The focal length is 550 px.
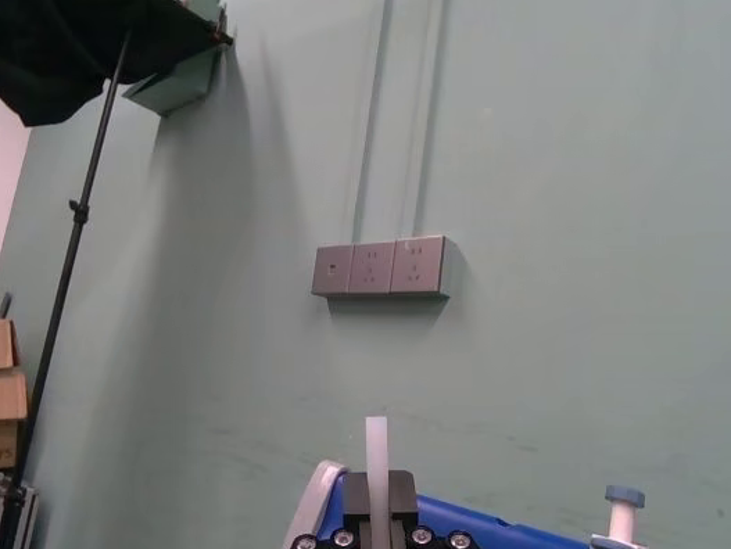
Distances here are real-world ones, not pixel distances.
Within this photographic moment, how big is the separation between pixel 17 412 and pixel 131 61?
1083mm

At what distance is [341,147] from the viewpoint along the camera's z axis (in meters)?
1.063

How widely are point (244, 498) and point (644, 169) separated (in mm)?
855

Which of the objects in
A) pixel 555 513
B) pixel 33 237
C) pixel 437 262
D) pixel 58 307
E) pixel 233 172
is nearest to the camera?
pixel 555 513

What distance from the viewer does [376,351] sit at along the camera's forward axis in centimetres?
89.2

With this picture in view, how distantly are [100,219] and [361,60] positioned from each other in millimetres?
1070

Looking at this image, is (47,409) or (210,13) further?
(47,409)

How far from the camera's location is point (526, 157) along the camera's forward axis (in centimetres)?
80.6

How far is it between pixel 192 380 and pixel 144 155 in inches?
30.16

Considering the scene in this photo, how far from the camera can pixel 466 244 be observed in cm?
83.4

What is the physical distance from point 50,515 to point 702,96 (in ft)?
5.831

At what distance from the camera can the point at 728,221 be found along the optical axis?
628 millimetres

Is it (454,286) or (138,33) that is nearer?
(454,286)

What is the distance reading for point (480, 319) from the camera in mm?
789

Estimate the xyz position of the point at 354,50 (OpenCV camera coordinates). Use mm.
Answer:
(-23, -448, 1107)

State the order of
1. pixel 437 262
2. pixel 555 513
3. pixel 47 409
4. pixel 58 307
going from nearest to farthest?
pixel 555 513 → pixel 437 262 → pixel 58 307 → pixel 47 409

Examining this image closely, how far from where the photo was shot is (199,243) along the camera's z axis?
4.286 feet

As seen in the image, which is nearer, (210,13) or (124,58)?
(124,58)

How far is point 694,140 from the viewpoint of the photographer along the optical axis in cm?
67.2

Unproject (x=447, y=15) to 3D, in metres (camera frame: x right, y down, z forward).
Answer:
(0.142, -0.451, 0.970)

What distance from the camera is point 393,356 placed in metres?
0.869

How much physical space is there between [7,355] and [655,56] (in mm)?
1793

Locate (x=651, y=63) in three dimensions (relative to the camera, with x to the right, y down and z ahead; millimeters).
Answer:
(370, -274, 728)
